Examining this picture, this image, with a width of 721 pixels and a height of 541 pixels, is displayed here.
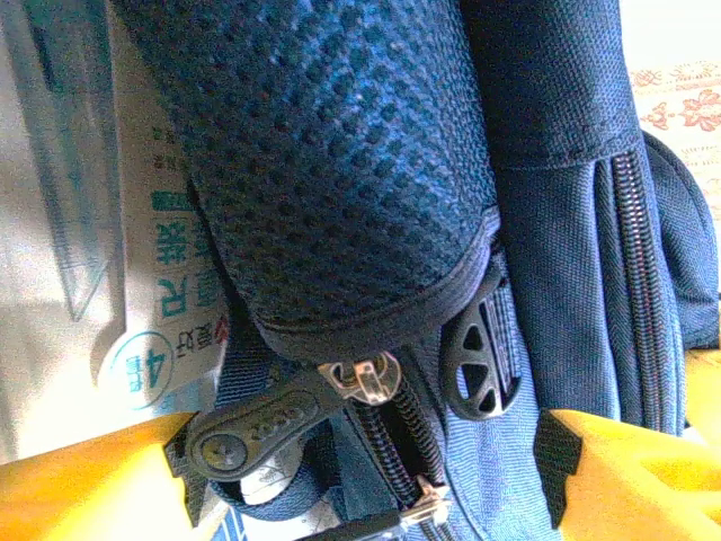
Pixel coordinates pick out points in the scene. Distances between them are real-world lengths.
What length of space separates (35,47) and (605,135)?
0.418ft

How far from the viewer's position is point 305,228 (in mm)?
78

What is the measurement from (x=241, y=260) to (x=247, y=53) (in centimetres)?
3.7

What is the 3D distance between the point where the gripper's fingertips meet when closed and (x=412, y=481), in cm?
2.1

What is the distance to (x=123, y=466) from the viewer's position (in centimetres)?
7.0

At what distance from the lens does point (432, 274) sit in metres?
0.084

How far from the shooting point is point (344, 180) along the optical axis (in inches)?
2.95

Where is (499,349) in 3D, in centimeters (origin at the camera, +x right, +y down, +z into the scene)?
(3.3, 1.9, 10.8)

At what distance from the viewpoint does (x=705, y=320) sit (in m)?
0.146

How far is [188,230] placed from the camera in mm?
124

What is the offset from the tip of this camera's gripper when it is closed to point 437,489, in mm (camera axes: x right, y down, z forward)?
(16, 18, 10)

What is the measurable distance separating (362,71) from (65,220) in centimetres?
7.3

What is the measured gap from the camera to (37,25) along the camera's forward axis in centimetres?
8.8

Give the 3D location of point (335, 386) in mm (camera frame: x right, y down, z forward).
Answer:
(-6, 24, 90)

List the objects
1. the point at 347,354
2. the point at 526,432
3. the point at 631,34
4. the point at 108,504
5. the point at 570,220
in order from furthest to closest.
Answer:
the point at 631,34 > the point at 526,432 > the point at 570,220 > the point at 347,354 > the point at 108,504

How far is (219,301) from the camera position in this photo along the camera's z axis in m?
0.138

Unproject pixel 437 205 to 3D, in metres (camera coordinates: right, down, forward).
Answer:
(0.014, -0.012, 0.082)

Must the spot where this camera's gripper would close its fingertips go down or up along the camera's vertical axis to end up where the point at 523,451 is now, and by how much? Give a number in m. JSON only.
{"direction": "down", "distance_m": 0.021}

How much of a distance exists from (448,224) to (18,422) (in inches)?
3.65

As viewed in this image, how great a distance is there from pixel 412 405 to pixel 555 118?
0.250 feet

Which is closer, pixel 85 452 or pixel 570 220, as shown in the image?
pixel 85 452

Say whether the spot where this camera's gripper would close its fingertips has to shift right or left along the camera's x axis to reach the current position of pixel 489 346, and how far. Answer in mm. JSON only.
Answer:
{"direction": "right", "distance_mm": 28}

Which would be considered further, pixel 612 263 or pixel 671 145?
pixel 671 145

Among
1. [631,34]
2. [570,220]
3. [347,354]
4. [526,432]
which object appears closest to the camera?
[347,354]

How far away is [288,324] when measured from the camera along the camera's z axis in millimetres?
87
